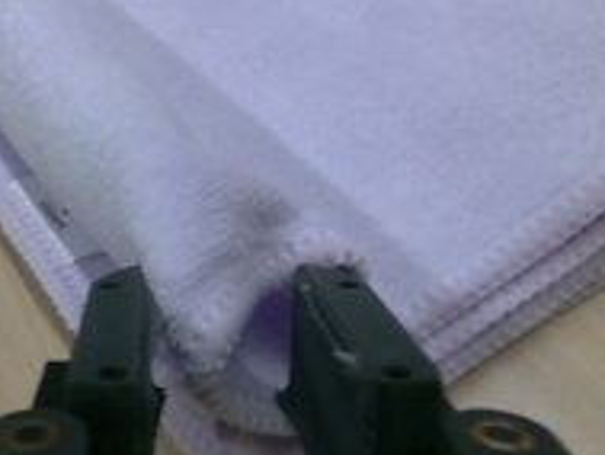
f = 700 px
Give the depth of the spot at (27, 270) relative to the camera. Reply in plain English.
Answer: Looks like 161 millimetres.
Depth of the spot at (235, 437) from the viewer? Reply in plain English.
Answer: Roughly 117 millimetres from the viewpoint.
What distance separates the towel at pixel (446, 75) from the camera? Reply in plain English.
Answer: That's 163 millimetres.
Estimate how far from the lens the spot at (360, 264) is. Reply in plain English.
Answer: 115 millimetres, roughly.
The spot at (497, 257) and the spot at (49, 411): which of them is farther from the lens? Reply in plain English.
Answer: Looks like the spot at (497, 257).
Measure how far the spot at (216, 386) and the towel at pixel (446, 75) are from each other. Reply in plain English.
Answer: The distance is about 93 millimetres.
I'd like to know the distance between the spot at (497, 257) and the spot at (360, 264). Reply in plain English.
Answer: Roughly 22 millimetres in a straight line.
